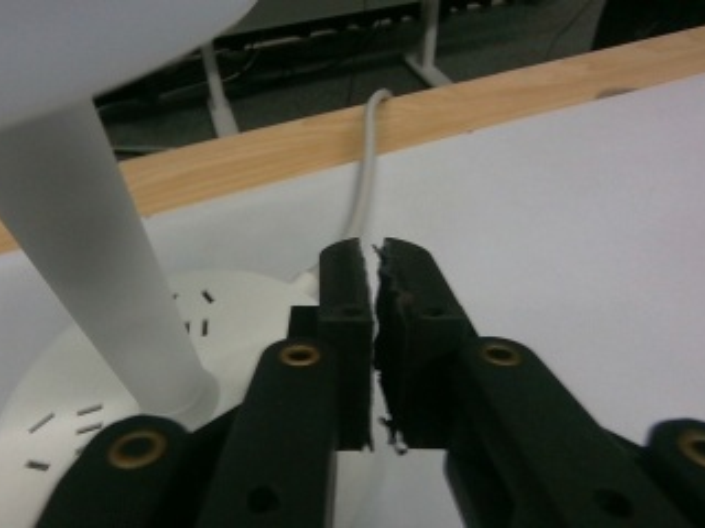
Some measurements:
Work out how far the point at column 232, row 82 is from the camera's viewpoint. 1.72 m or so.
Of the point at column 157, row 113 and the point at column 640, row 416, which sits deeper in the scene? I think the point at column 157, row 113.
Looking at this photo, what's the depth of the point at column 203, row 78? Maybe 1.67 m.
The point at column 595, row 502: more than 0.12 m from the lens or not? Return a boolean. false
